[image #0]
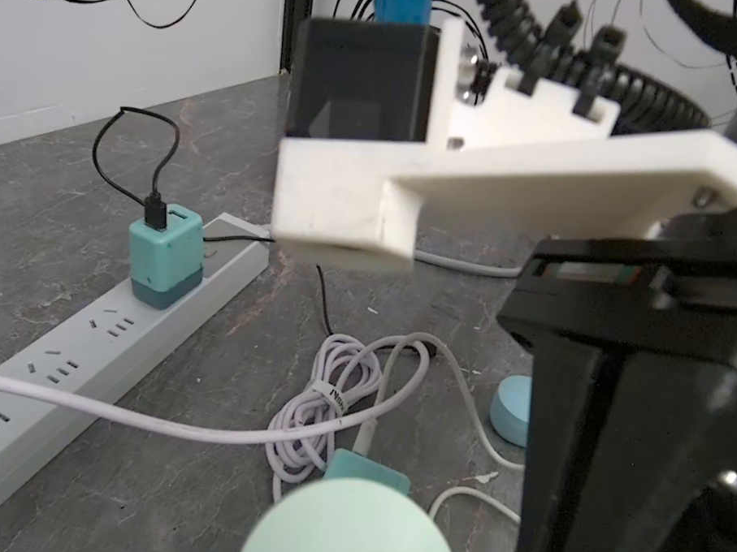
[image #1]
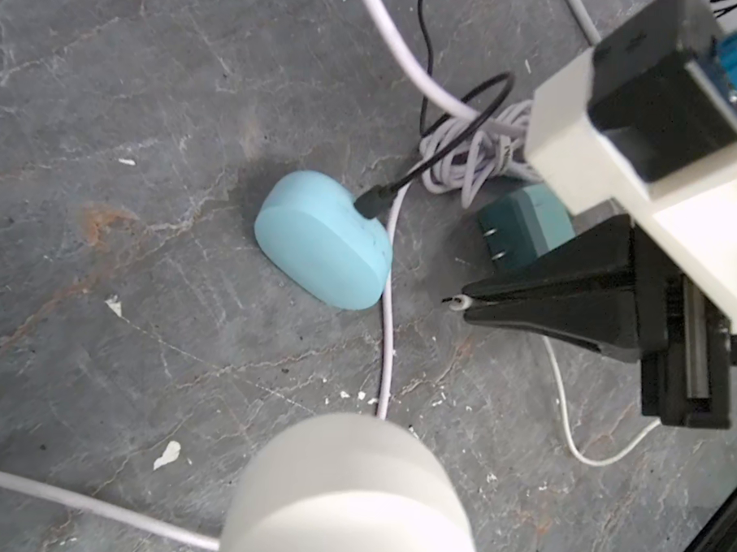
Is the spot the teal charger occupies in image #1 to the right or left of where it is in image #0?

Right.

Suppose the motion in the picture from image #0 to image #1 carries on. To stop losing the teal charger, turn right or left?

Right.

